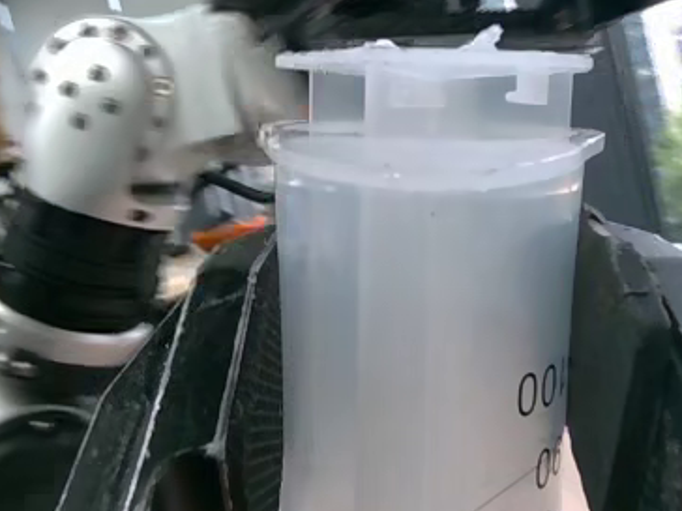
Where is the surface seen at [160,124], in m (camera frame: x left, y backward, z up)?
(0.056, -0.228, 0.041)

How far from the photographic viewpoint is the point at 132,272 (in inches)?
9.77

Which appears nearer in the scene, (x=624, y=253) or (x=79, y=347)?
(x=624, y=253)

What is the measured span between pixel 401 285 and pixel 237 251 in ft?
0.069

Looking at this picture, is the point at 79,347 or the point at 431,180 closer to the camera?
the point at 431,180

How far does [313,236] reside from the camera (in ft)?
0.266

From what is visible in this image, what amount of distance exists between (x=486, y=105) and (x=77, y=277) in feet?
0.627

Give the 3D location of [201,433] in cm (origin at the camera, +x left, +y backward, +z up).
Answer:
(1.1, -6.2, -1.5)

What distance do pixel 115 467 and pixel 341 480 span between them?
0.104 feet

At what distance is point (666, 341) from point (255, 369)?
0.038 meters

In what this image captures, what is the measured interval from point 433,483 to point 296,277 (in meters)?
0.027

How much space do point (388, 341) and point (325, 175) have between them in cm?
1.9

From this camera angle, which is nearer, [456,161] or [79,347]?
[456,161]

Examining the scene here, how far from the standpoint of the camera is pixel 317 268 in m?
0.081

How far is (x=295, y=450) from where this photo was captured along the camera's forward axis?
8.9cm

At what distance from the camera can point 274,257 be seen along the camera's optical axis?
0.087 meters

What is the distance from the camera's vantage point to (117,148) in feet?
0.749

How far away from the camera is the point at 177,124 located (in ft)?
0.755

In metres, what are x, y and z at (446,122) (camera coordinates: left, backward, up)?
(-0.012, -0.081, 0.015)

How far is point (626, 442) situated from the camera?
0.073 meters

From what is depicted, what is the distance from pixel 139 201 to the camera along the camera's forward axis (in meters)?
0.241
